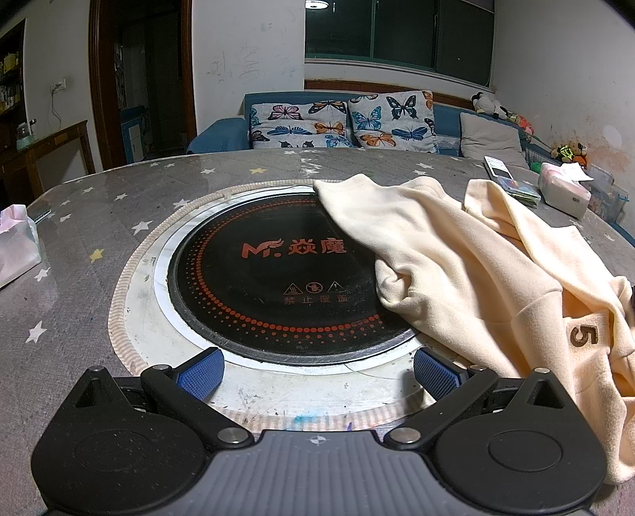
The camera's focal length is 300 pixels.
The distance from the camera to the spot at <502, 209> comes out to 10.3 in.
The distance from the camera to the spot at <332, 233> comes out to 10.6 in.
The distance from the camera to the spot at <530, 104> comes out to 72.6 in.
